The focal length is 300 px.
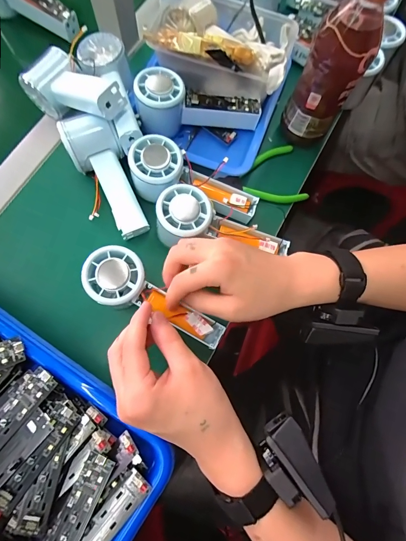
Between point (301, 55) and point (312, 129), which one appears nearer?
point (312, 129)

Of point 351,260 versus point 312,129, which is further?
point 312,129

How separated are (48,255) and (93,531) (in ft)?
0.96

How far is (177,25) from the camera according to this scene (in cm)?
36.9

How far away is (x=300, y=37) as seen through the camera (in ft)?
1.37

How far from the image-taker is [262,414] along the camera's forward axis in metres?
0.39

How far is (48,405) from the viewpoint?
26.1 cm

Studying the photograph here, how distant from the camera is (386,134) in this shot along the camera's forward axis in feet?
1.95

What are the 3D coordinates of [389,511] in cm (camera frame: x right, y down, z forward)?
(17.6, 22.8, 28.5)

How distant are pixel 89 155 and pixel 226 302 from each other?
0.747ft

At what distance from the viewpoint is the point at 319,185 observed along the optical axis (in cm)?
90.5

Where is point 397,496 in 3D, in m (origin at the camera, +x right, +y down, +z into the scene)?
(0.168, 0.195, 0.260)

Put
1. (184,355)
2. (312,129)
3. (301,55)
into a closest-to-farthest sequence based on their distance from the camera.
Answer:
(184,355) → (312,129) → (301,55)

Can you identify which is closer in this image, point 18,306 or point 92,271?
point 92,271

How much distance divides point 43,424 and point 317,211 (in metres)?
0.90

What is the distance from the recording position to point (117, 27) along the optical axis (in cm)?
38.9

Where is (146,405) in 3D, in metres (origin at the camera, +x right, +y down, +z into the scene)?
(-0.040, 0.096, 0.215)

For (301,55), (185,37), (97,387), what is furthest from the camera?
(301,55)

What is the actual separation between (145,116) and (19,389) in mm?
319

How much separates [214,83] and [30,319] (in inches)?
14.70

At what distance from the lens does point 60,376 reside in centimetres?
27.0

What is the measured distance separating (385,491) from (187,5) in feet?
1.93

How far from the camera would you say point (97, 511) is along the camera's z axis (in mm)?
251
